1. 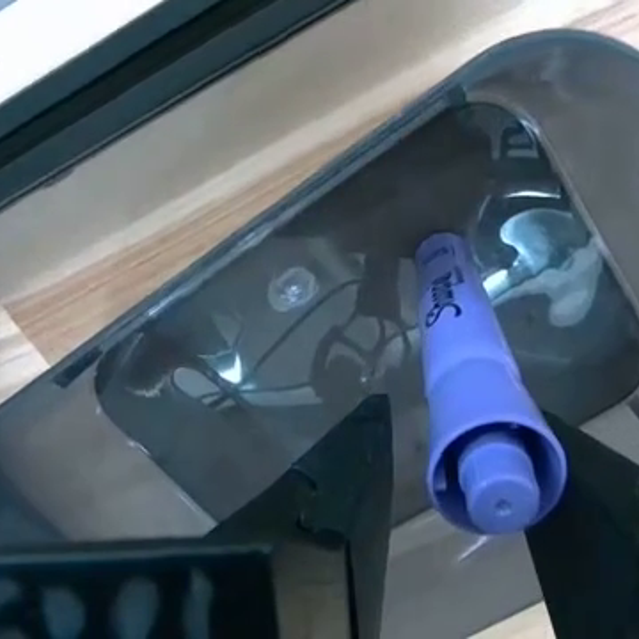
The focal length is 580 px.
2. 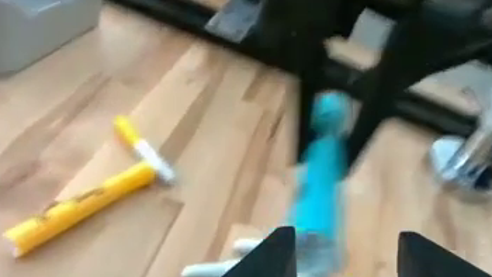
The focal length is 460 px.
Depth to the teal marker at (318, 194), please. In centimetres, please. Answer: 15.0 centimeters.
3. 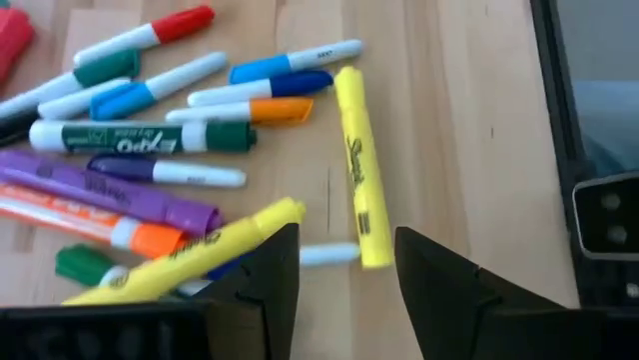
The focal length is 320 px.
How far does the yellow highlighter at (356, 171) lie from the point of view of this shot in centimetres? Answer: 18.4 centimeters.
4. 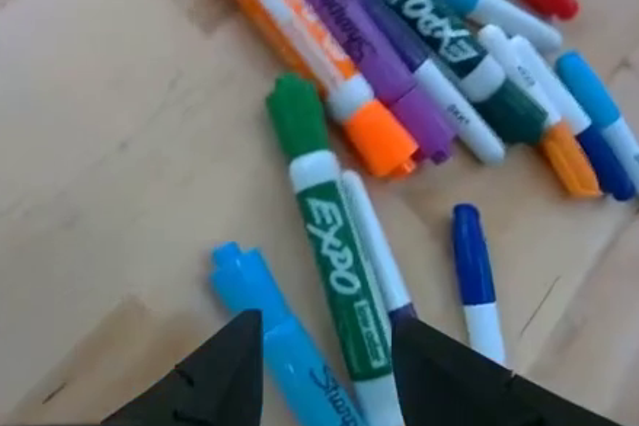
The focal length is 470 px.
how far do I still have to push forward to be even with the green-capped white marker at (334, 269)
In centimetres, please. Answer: 4.1 centimeters.
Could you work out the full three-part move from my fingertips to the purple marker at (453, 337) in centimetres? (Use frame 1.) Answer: 0.1 centimeters left; 1.7 centimeters up; 0.3 centimeters forward.
